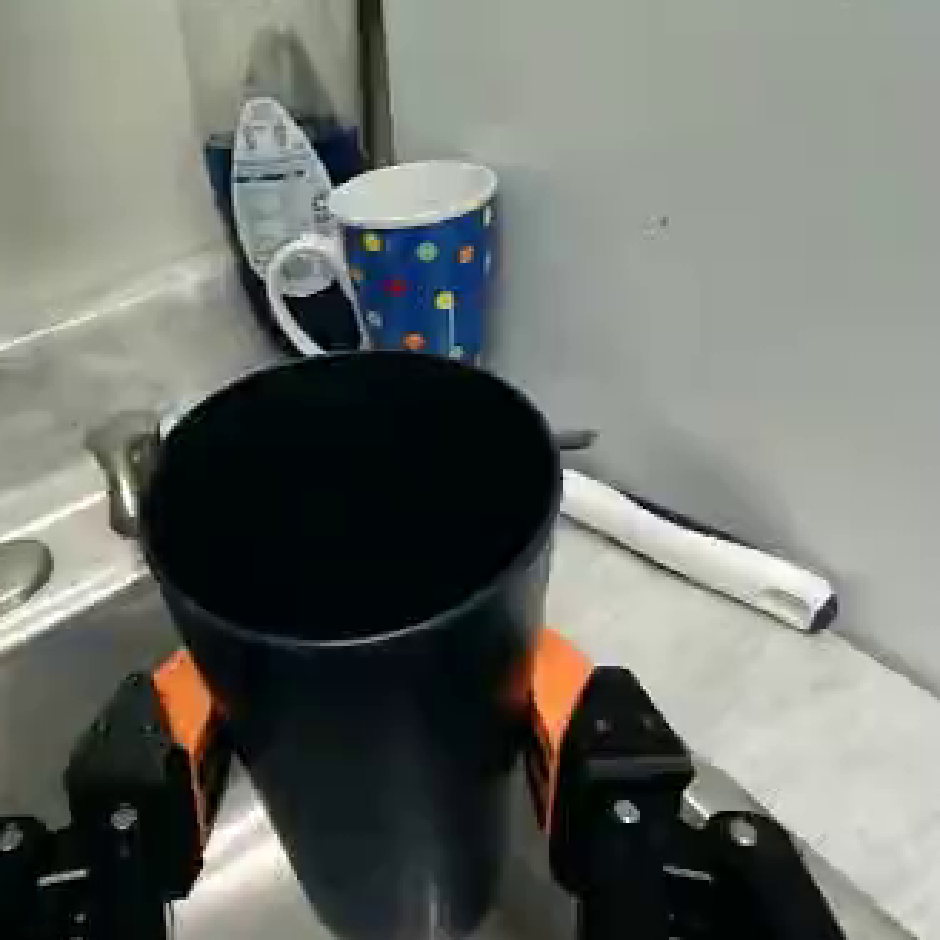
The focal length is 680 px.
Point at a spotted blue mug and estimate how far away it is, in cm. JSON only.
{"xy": [410, 261], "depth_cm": 33.1}
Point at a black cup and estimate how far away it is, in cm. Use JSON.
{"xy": [347, 518], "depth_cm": 17.3}
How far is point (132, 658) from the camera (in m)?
0.38
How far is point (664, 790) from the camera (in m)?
0.13
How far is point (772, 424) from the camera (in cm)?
28.0
